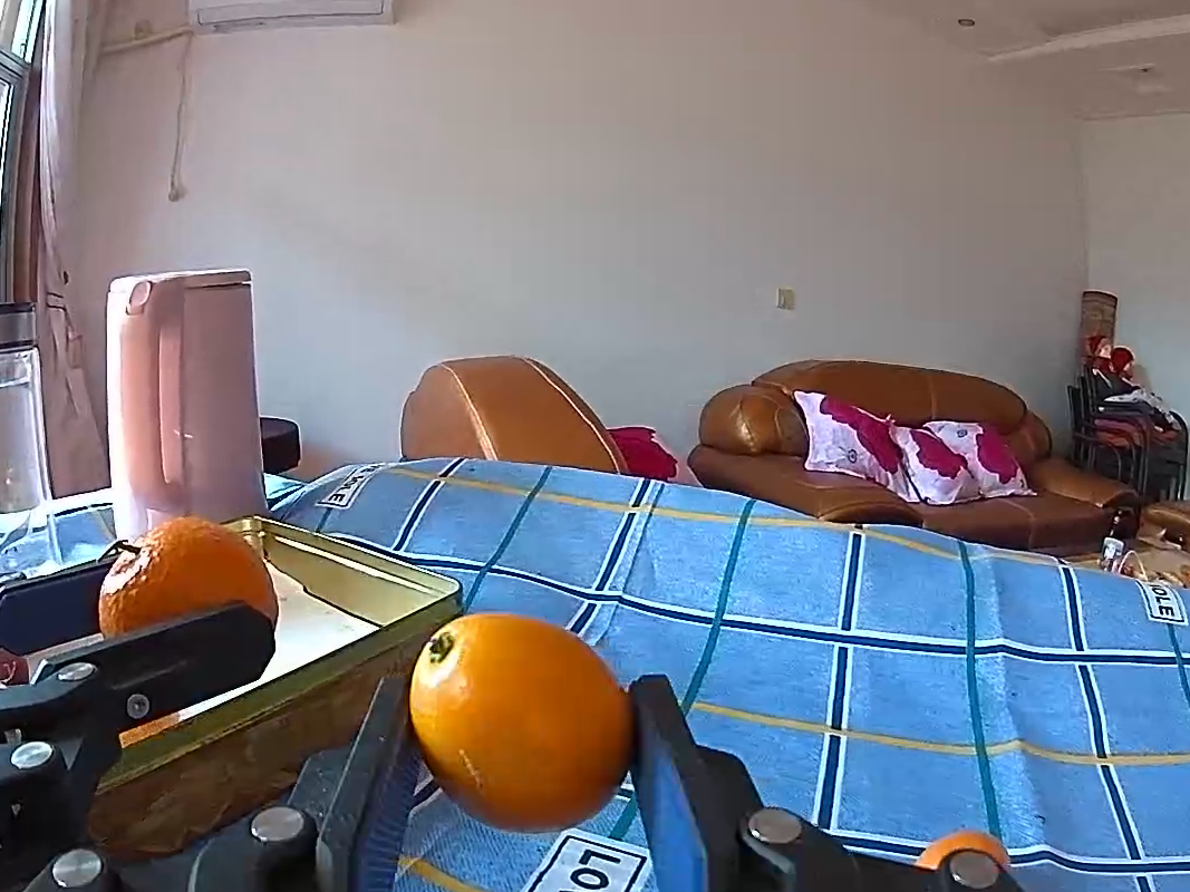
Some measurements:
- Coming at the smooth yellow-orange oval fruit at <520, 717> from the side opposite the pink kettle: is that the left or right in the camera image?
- right
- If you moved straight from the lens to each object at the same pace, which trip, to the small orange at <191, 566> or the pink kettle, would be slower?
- the pink kettle
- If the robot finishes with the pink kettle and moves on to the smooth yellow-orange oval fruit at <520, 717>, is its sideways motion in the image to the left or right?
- right
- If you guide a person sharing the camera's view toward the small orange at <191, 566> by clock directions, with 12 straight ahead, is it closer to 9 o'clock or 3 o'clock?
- 9 o'clock
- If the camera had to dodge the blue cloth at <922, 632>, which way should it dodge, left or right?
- left
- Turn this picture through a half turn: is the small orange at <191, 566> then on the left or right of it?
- right
